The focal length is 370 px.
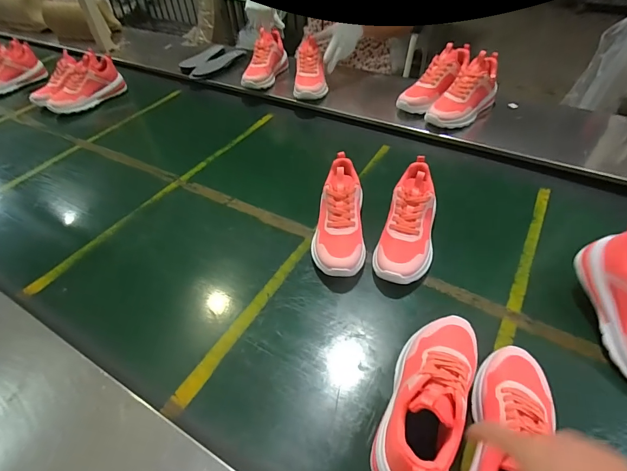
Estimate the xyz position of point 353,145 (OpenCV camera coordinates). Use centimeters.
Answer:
(14.4, -32.8, 133.4)

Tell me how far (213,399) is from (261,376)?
6.7cm

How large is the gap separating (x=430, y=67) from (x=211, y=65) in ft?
2.122

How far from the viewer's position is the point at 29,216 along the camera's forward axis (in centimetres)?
85.6

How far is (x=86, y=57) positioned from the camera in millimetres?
1056

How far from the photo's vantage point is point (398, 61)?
4.412 ft

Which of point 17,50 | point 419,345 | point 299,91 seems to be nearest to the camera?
point 419,345

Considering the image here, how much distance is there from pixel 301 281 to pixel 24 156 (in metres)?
0.913

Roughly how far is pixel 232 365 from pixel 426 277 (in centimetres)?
32.9

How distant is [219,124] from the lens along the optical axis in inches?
56.17

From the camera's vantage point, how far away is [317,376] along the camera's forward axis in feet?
1.644

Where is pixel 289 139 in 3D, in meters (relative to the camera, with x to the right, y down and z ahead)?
(-0.081, -0.329, 1.265)

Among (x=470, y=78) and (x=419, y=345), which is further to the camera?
(x=470, y=78)

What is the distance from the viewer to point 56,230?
921 millimetres

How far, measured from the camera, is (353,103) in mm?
1207

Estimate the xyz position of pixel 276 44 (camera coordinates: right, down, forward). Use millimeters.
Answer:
(-105, -539, 1037)

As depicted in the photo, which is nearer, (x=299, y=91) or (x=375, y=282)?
(x=375, y=282)

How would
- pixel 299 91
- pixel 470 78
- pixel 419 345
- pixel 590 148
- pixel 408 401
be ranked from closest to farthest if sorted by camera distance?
pixel 408 401, pixel 419 345, pixel 470 78, pixel 299 91, pixel 590 148

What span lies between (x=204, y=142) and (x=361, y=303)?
1.110 m

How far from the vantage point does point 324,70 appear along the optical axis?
986 millimetres

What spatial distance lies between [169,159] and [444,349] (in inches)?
50.43

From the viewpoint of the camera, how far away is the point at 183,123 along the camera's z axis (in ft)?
4.513
